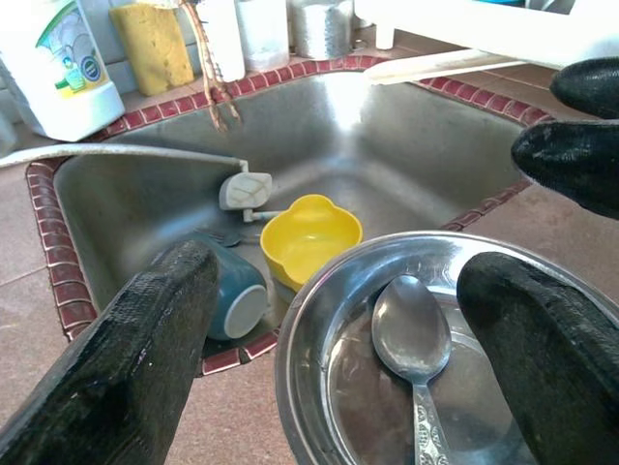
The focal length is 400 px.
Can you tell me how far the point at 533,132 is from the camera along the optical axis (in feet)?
0.431

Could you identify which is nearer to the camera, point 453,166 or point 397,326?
point 397,326

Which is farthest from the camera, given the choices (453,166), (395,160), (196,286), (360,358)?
(395,160)

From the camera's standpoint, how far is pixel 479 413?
16.7cm

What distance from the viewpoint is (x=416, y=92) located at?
476 millimetres

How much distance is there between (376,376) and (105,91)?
38.5 centimetres

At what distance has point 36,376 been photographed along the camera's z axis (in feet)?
0.629

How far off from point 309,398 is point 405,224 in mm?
380

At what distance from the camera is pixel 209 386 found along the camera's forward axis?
183 mm

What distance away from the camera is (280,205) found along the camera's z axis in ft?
1.798

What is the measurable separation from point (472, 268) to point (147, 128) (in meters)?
0.421

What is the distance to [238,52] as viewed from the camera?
472 millimetres

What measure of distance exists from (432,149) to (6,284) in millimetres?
443

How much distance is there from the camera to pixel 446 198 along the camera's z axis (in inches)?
19.23

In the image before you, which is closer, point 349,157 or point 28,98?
point 28,98

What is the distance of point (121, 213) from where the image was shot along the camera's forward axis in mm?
435

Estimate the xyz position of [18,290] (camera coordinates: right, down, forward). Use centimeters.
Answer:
(-17.9, 3.7, 23.7)

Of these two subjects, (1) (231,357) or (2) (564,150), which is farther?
(1) (231,357)

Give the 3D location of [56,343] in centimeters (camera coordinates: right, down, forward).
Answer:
(-13.5, 6.0, 20.6)

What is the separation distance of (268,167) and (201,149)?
4.10 inches

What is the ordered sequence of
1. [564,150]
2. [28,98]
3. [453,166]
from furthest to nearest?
[453,166] → [28,98] → [564,150]

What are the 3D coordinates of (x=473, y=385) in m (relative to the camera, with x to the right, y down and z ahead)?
(0.075, 0.071, 0.176)

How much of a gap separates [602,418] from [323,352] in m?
0.124
